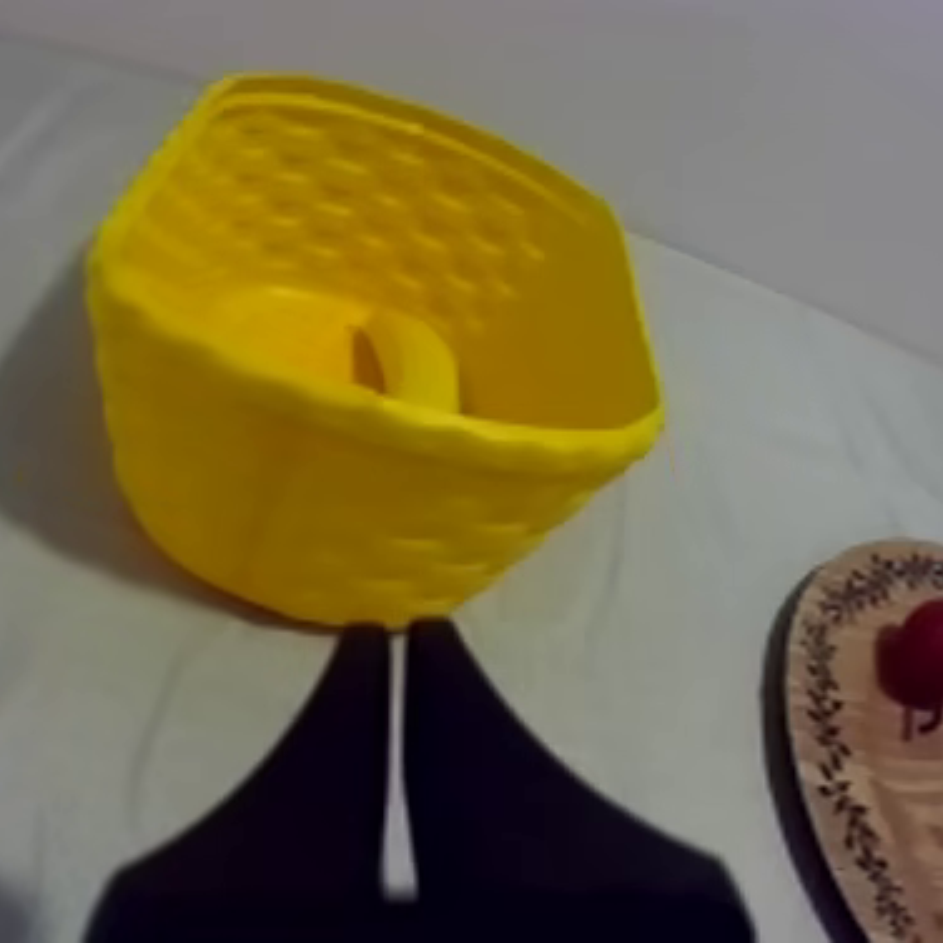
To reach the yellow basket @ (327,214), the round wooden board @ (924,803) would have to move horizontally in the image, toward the left.
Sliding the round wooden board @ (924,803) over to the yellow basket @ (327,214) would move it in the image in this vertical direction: up.
